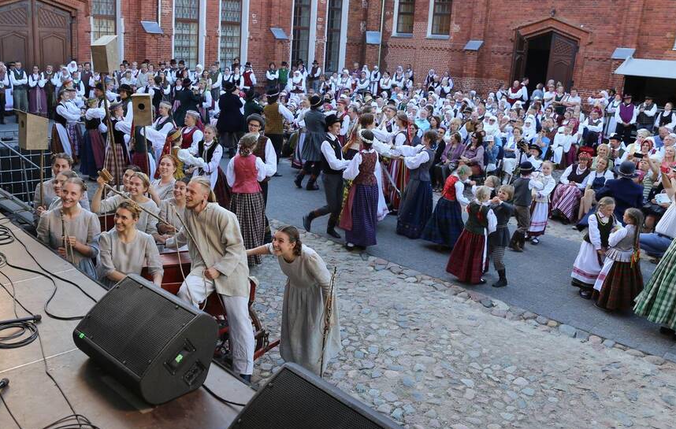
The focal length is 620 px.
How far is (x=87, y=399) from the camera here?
11.2 ft

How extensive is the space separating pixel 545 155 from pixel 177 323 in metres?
11.7

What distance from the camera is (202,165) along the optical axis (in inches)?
309

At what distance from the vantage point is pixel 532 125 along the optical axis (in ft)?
46.7

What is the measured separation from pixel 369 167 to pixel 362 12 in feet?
60.3

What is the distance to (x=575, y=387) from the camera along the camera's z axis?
17.6 ft

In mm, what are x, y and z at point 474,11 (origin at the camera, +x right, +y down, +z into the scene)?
(4849, -7247, 22099)

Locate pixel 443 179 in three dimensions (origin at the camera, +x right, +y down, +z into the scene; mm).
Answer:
(1925, -639, 11406)

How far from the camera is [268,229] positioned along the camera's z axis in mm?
7983

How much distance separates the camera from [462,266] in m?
7.41

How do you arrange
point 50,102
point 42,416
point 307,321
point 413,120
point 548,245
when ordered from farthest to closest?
point 50,102, point 413,120, point 548,245, point 307,321, point 42,416

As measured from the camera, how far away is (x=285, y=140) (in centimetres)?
1385

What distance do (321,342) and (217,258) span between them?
1038mm

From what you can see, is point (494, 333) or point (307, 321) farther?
point (494, 333)

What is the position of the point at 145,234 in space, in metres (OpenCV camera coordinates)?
(-1.65, 0.17, 5.18)

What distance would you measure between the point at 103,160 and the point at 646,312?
845cm

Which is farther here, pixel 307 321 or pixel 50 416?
pixel 307 321

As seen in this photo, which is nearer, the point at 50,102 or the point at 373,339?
the point at 373,339

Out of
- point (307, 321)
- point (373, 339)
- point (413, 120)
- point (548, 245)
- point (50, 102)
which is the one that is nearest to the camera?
point (307, 321)

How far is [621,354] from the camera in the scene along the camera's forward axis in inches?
237

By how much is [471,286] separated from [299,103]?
8.57 metres

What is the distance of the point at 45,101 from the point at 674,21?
18.1 meters

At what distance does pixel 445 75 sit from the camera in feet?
75.6
